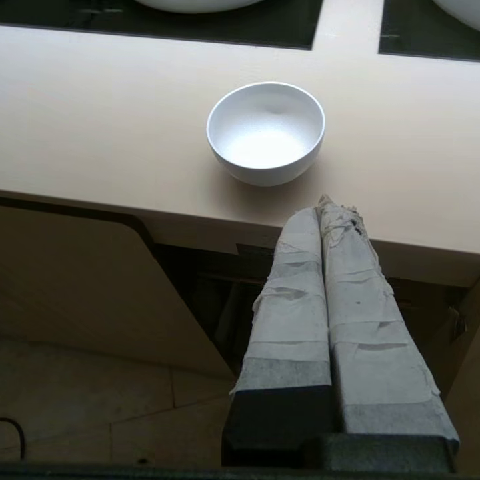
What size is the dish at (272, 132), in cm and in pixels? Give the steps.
Physical size ≈ 11.3 cm
Edge pixels: (209, 145), (325, 122)
Size in pixels = sqrt((325 - 209)^2 + (145 - 122)^2) = 118 px
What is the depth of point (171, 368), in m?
1.299
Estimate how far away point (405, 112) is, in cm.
49.4
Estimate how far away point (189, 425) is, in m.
1.224
